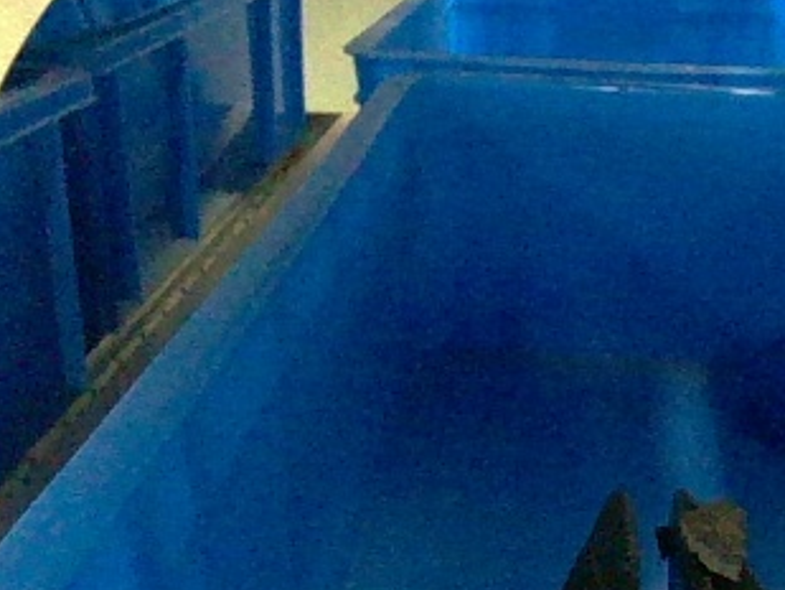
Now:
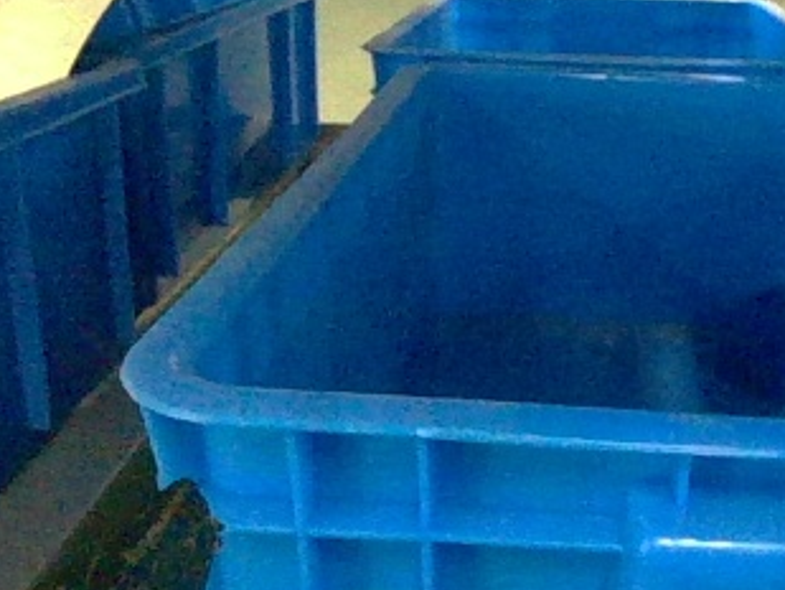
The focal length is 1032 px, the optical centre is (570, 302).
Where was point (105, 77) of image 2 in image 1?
[42, 93]
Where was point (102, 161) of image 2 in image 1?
[43, 187]
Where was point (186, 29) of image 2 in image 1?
[147, 26]
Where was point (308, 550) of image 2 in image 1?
out of view
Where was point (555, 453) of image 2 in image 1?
out of view
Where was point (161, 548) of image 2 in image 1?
on the gripper
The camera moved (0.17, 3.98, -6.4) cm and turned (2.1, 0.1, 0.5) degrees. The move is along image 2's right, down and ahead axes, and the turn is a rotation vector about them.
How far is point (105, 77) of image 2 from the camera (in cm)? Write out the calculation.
Match in image 1: (42, 93)
Lens distortion: small
With the camera's turn undone = (42, 93) rotated by (-2.1, -0.1, -0.5) degrees = (42, 137)
Disparity in x = 42 - 105 = -63 px
Pixels from centre = 42 - 570 = -528 px
Depth = (focal length * move right - pixels from centre * move ahead) / disparity = (1032 * 0.17 - (-528) * (-6.4)) / (-63) = (175.44 - 3379.2) / (-63) = -3203.76 / (-63) = 50.9 cm
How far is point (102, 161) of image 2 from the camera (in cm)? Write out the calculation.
Match in image 1: (43, 187)
Lens distortion: small
With the camera's turn undone = (43, 187) rotated by (-2.1, -0.1, -0.5) degrees = (42, 230)
Disparity in y = 230 - 161 = 69 px
Pixels from centre = 230 - 302 = -72 px
Depth = (focal length * move down - pixels from centre * move ahead) / disparity = (1032 * 3.98 - (-72) * (-6.4)) / 69 = (4107.36 - 460.8) / 69 = 3646.56 / 69 = 52.8 cm
